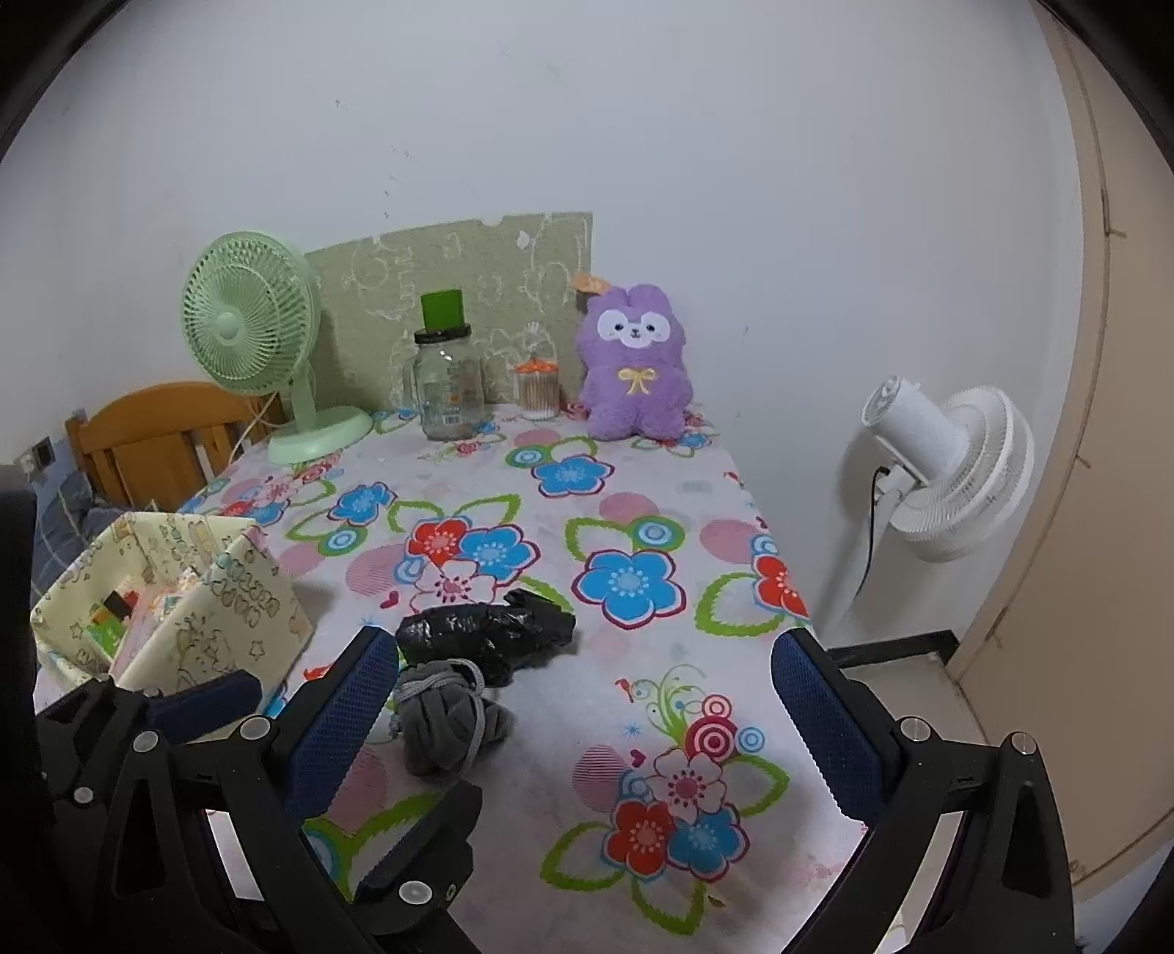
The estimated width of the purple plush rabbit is 12.1 cm.
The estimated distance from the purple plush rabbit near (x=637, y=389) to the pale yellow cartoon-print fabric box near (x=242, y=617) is 45.9 cm.
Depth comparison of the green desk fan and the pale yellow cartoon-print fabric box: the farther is the green desk fan.
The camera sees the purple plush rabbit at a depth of 52.0 cm.
